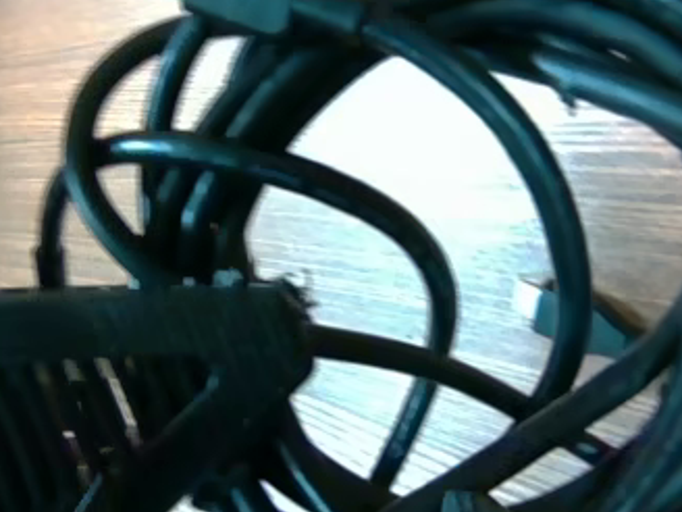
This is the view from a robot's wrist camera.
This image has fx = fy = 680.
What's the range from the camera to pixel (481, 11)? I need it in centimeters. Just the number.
10.3
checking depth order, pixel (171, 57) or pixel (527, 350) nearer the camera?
pixel (171, 57)
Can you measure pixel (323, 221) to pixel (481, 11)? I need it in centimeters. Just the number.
21.4
